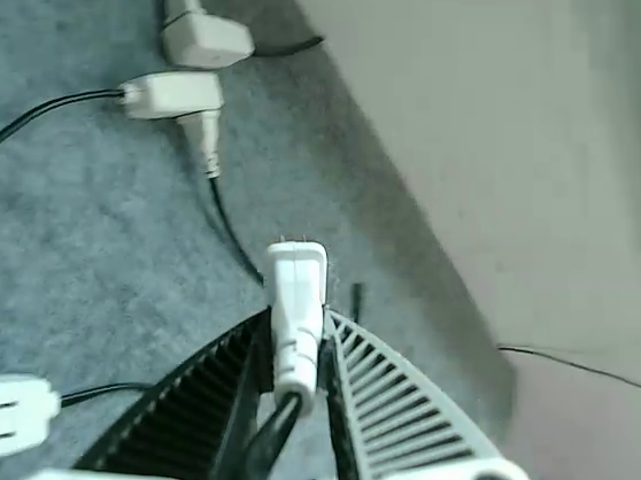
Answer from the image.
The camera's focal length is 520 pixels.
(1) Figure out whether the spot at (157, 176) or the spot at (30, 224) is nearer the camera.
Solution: The spot at (30, 224) is closest.
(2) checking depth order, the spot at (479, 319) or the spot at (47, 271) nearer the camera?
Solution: That would be the spot at (47, 271).
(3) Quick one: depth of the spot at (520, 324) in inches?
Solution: The spot at (520, 324) sits about 26.6 inches away.
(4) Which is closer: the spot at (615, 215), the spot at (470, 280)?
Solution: Looks like the spot at (615, 215).
